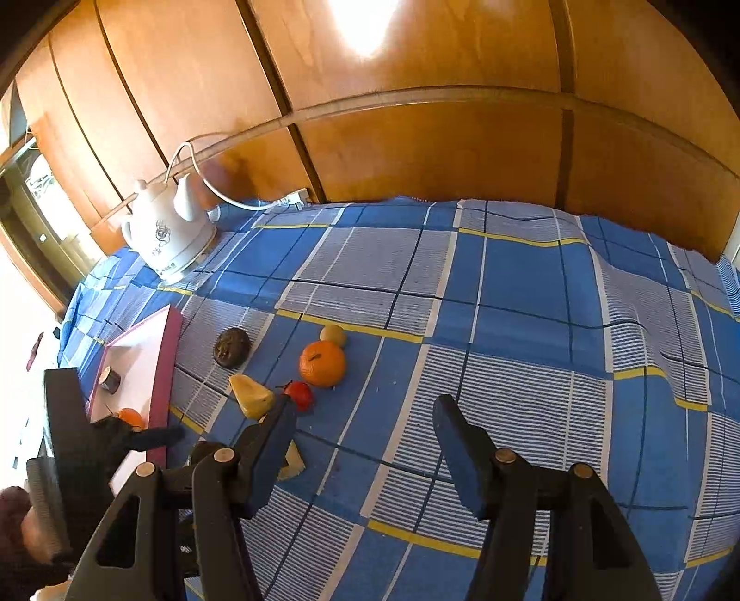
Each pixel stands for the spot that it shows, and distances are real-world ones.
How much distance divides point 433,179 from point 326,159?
0.557 ft

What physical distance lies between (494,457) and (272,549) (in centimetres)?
19.3

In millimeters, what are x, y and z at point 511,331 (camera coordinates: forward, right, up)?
(226, 129, -7)

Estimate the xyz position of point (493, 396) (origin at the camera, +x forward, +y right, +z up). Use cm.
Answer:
(19.9, 10.0, -5.7)

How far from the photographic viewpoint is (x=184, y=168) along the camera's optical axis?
1.551ft

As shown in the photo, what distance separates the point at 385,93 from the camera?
27.6cm

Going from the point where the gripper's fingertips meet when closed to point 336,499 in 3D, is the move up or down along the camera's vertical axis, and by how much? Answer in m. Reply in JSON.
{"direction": "down", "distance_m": 0.094}

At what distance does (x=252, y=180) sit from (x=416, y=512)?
0.56 metres

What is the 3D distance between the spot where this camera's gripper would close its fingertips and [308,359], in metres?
0.10

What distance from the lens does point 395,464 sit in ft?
0.62

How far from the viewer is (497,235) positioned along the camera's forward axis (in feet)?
0.98

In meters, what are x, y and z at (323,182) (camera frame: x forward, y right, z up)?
(0.433, -0.068, 0.235)

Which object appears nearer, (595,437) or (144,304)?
(595,437)

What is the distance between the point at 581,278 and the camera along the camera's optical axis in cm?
22.6

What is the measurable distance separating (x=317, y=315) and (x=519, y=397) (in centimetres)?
20.9

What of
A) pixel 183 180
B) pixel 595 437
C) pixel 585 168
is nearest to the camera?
pixel 595 437

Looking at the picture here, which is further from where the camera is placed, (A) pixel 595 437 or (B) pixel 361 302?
(B) pixel 361 302

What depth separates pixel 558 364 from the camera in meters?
0.20

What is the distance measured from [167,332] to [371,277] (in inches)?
10.58

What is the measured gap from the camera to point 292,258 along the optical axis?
1.201 feet

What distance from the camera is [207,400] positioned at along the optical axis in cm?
26.0

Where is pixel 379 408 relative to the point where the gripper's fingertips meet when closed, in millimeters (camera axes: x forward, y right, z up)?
(89, 11, -32)

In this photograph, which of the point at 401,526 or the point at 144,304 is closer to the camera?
the point at 401,526

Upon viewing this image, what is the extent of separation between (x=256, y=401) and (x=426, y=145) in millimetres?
365

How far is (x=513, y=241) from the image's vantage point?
28.8 centimetres

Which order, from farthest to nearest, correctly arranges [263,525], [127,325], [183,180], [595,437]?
[127,325], [183,180], [263,525], [595,437]

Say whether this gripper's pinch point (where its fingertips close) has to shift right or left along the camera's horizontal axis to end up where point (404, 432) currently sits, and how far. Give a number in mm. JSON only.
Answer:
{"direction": "right", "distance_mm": 29}
